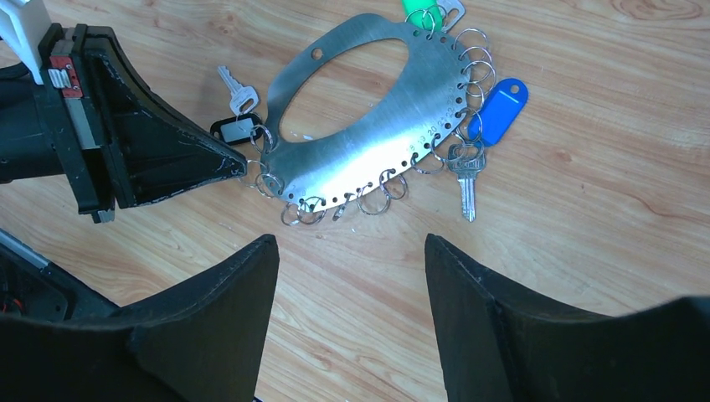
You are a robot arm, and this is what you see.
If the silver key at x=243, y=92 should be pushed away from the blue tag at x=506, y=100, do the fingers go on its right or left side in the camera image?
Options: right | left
right
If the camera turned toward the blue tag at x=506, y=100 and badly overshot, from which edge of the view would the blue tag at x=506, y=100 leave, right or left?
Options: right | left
left
